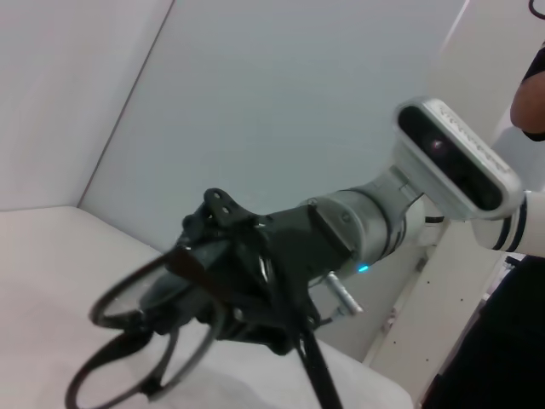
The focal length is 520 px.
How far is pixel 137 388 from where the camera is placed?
0.439 m

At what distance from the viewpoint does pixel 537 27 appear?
5.312 feet

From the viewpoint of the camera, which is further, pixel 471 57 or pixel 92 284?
pixel 471 57

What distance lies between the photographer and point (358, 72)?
76.5cm

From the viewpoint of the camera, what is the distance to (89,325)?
50.1cm

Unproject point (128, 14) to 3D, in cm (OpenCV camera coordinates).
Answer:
(-18.7, -26.0, 70.3)

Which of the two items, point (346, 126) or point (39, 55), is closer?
point (39, 55)

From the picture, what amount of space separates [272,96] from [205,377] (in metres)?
0.436

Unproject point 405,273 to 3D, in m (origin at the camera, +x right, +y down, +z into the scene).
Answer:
(0.489, 0.237, 1.836)

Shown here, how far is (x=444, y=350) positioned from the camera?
1.806 metres

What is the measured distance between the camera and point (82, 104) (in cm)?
70.4

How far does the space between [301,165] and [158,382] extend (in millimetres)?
415

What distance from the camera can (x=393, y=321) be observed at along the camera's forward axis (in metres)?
1.859

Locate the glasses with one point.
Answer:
(140, 340)

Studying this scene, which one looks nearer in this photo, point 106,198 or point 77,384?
point 77,384

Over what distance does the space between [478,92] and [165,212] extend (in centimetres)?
123.1

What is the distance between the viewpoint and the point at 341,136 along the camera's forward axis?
0.774 m

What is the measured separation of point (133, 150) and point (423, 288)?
1.331 m
